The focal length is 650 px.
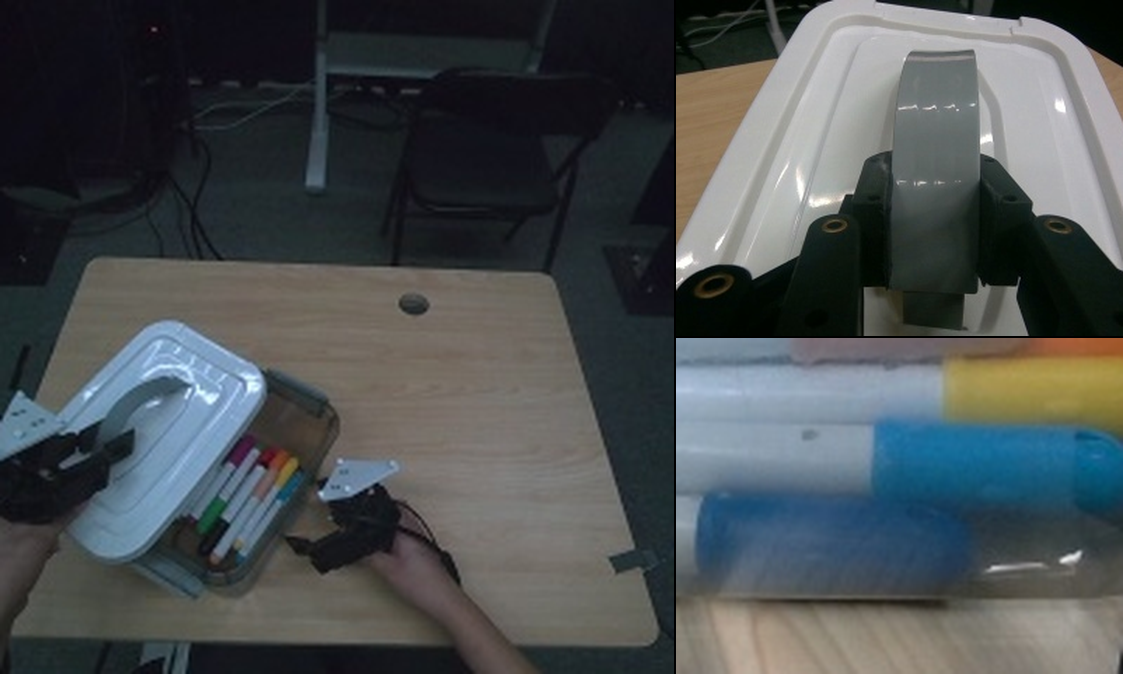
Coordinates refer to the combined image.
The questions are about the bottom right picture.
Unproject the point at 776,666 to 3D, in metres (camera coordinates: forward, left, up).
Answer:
(0.118, 0.023, -0.030)

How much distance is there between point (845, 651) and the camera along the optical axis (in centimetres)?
12.1

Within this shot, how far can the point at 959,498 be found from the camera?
0.093 m

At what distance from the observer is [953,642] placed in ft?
0.402

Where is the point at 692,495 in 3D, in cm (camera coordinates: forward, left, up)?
(9.3, 3.0, 0.2)

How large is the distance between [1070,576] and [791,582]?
0.161ft

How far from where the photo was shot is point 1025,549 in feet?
0.361

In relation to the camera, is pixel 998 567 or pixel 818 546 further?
pixel 998 567

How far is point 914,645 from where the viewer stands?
122 millimetres

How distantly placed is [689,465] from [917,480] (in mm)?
35

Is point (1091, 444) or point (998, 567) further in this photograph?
point (998, 567)

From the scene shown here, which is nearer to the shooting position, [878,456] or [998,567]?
[878,456]

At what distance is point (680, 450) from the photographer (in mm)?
103

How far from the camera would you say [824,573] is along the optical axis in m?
0.105

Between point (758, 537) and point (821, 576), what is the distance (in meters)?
0.014

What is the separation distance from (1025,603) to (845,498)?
51mm

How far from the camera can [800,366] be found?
83 mm
